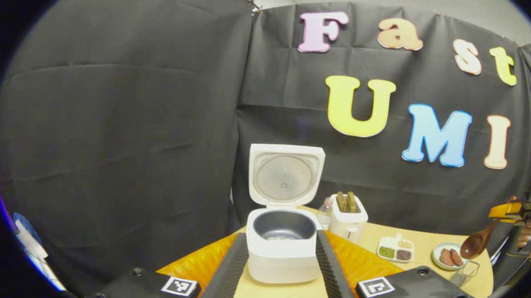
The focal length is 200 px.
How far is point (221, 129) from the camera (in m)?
1.149
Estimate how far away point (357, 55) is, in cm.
95.1
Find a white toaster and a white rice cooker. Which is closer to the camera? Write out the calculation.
White toaster: at (346, 219), depth ≈ 66.6 cm
White rice cooker: at (282, 257), depth ≈ 43.8 cm
Comparison: 43.8 < 66.6
Answer: white rice cooker
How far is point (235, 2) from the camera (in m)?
1.047
